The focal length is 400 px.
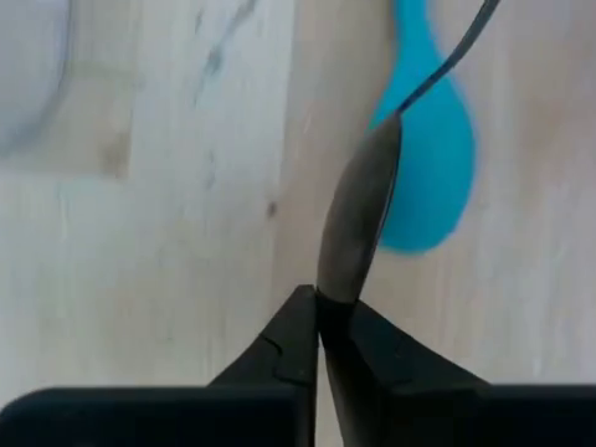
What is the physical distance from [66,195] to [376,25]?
10.9cm

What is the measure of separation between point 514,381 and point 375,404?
0.096 meters

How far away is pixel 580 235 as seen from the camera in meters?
0.138

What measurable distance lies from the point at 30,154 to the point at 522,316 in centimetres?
16.3

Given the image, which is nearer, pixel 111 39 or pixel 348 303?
pixel 348 303

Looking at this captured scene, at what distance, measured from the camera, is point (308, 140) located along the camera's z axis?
0.412 ft

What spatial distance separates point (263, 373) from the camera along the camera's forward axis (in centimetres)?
6.1

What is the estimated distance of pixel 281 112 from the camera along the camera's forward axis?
0.125 meters

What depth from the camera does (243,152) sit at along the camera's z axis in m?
0.123

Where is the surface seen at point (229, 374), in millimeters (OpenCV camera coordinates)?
(-11, 23, 61)

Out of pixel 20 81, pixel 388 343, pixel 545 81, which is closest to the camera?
pixel 388 343

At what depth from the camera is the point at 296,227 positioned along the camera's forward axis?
0.125 meters

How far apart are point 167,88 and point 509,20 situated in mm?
112

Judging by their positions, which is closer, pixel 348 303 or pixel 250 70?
pixel 348 303

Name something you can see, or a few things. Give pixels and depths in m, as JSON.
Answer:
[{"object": "blue spoon", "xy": [430, 149], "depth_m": 0.130}]

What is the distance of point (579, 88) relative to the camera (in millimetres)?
137

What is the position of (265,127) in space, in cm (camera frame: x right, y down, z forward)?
(-1.0, -3.0, 12.4)

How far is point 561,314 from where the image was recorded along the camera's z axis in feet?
0.449
